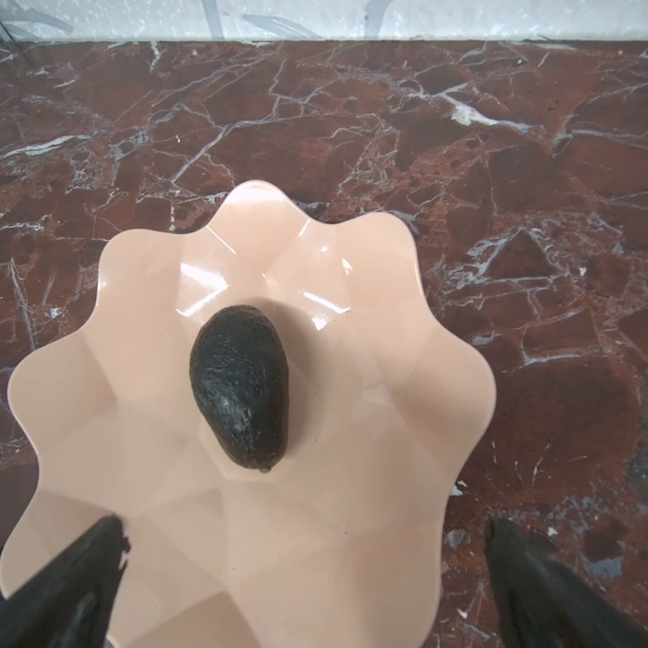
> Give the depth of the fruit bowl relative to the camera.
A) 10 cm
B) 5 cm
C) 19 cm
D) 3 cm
C
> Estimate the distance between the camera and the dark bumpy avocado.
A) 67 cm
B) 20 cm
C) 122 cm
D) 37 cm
B
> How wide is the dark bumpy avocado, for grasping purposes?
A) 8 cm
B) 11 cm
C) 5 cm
C
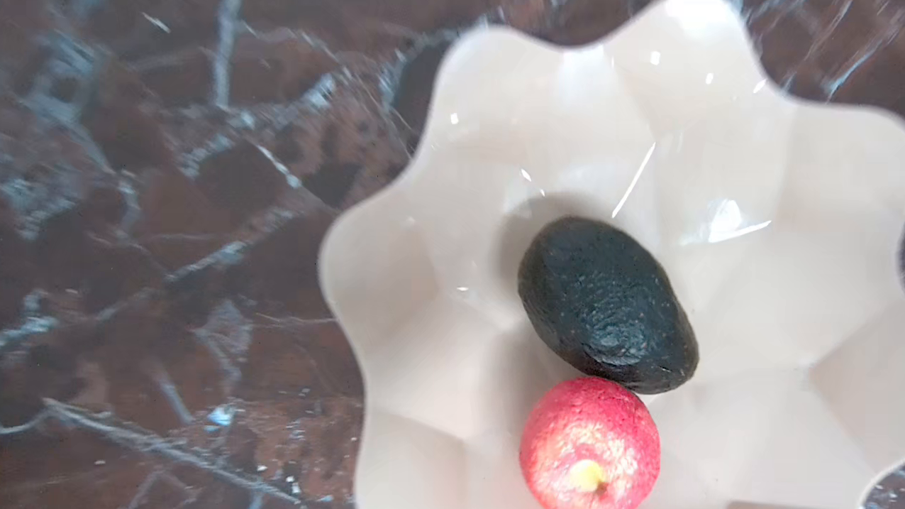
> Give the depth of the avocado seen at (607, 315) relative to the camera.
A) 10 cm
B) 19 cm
B
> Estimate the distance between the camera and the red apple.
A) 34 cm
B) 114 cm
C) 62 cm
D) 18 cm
D
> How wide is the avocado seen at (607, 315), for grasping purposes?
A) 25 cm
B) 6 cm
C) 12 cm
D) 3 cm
B
